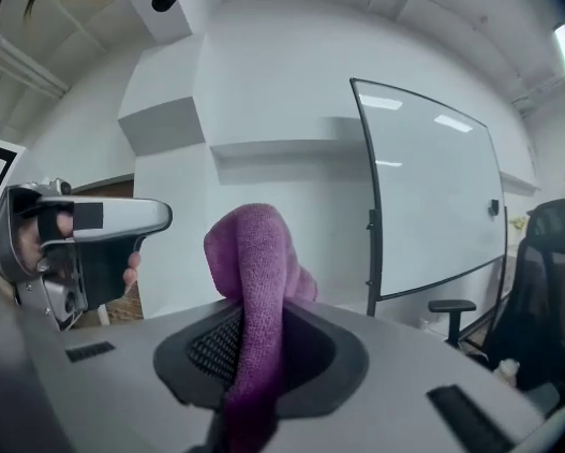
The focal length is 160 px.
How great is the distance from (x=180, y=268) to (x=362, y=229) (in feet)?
2.972

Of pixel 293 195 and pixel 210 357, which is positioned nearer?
pixel 210 357

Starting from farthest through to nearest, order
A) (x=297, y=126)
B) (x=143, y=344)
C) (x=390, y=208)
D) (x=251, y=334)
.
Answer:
1. (x=297, y=126)
2. (x=390, y=208)
3. (x=251, y=334)
4. (x=143, y=344)

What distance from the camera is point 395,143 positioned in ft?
1.756

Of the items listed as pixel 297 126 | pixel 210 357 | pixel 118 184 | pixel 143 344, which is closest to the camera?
pixel 143 344

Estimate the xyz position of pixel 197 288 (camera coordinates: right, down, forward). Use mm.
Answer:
(-356, 270, 616)

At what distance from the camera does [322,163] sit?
31.86 inches

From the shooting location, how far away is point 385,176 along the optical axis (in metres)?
0.531

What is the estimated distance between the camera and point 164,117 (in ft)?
1.580

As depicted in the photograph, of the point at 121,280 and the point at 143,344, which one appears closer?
the point at 143,344

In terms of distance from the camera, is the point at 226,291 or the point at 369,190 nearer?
the point at 226,291

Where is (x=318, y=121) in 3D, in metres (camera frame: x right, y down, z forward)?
(0.178, -0.476, 0.662)

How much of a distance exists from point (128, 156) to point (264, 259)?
110.5 centimetres

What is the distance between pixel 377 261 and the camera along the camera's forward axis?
1.745ft

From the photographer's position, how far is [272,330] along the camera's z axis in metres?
0.085

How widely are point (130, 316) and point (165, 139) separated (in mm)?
1211

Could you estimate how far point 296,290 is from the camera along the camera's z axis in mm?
116

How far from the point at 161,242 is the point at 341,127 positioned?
98.0 cm

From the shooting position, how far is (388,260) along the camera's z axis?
53.1cm

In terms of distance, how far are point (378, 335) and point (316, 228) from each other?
77.2 centimetres

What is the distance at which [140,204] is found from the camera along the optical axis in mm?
95

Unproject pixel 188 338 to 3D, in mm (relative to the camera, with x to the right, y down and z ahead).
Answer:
(-36, 45, 51)
